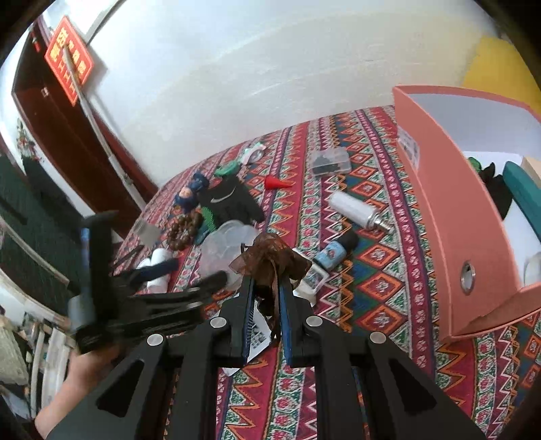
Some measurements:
How far does the camera sit from the brown ribbon bow at <271, 261> (inches)? Reply in plain English.
4.4 inches, roughly.

Of the two, the red cone at <276, 183> and the white spray can at <355, 212>, which is closest to the camera? Reply in plain English.
The white spray can is in front.

Estimate the distance that separates the white spray can at <355, 212> and the brown ribbon bow at <271, 261>. In inches, please. Reply in plain English.
7.5 inches or so.

What's the camera's distance to the spot at pixel <327, 81> (inches)? Reply in plain English.
Roughly 18.9 inches from the viewpoint.

